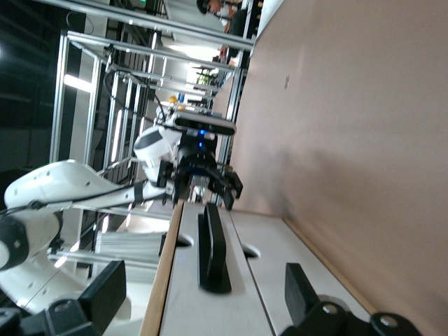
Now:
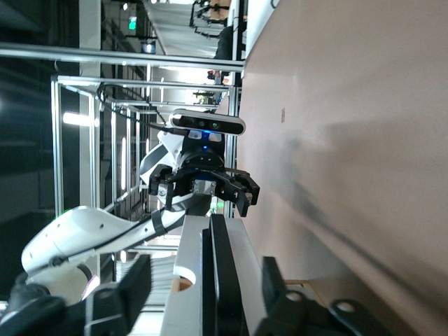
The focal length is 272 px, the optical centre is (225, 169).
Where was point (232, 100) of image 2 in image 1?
[235, 84]
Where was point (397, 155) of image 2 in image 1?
[374, 91]
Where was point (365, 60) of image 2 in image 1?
[362, 23]
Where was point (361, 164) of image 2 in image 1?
[347, 106]
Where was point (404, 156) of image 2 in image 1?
[379, 91]
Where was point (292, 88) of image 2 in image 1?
[298, 57]
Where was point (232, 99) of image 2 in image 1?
[235, 82]
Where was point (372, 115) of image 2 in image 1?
[360, 66]
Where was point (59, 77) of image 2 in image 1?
[68, 32]
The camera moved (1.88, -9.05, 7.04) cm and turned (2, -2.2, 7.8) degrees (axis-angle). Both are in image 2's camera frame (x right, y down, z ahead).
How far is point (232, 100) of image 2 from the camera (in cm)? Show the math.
Match in image 1: (235, 84)
Lens distortion: small
Corrected for the turn = (235, 84) rotated by (-2, 2.2, -7.8) degrees = (234, 93)
Shift in y = 93 - 100 = -7 px, too small to triangulate
Estimated depth ≈ 184.3 cm
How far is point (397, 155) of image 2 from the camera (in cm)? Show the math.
Match in image 1: (374, 91)
Lens distortion: small
Corrected for the turn = (374, 91) rotated by (-2, 2.2, -7.8) degrees = (375, 79)
Shift in y = 79 - 155 = -76 px
Pixels from centre = 79 - 169 = -90 px
Depth = (focal length * move down - pixels from centre * move ahead) / shift = (272 * (-9.05) - (-90) * 7.04) / (-76) = (-2461.6 - (-633.6)) / (-76) = -1828 / (-76) = 24.1 cm
